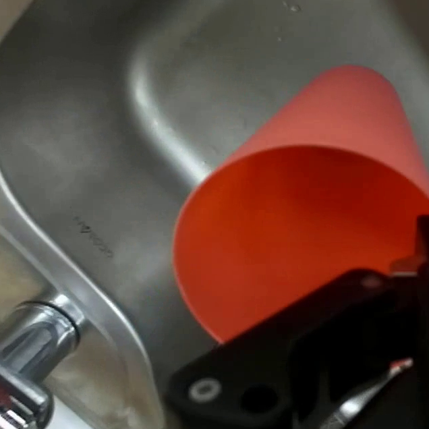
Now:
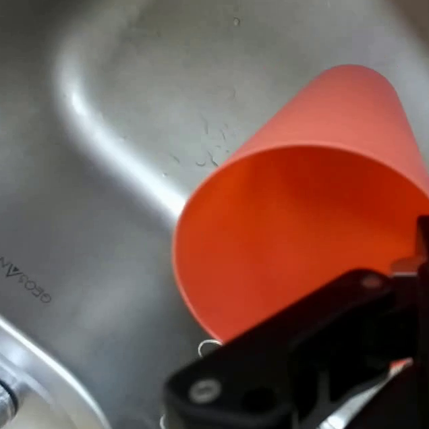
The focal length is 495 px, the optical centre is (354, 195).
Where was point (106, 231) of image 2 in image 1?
[155, 204]
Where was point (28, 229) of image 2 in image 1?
[98, 196]
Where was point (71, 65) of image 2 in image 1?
[140, 66]
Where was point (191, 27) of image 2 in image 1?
[242, 40]
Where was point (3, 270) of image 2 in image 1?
[78, 227]
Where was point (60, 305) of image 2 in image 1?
[119, 260]
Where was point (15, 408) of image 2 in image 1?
[77, 340]
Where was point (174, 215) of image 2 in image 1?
hidden
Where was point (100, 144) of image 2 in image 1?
[153, 132]
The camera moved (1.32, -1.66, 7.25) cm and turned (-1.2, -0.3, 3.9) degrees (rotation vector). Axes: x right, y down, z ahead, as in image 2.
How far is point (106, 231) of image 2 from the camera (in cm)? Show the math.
In image 1: (155, 204)
Lens distortion: small
Without the rotation = (155, 204) rotated by (1.2, 0.3, -3.9) degrees = (159, 207)
Shift in x = 159 - 106 = 53 px
Pixels from centre = 159 - 354 = -195 px
Depth = (focal length × move right - pixels from centre × move ahead) / shift = (495 × 1.32 - (-195) × 7.25) / 53 = (653.4 - (-1413.75)) / 53 = 2067.15 / 53 = 39.0 cm
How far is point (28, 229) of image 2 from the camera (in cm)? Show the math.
In image 1: (98, 196)
Lens distortion: small
Without the rotation = (98, 196) rotated by (1.2, 0.3, -3.9) degrees = (102, 203)
Shift in x = 102 - 28 = 74 px
Pixels from centre = 102 - 354 = -252 px
Depth = (focal length × move right - pixels from centre × move ahead) / shift = (495 × 1.32 - (-252) × 7.25) / 74 = (653.4 - (-1827)) / 74 = 2480.4 / 74 = 33.5 cm
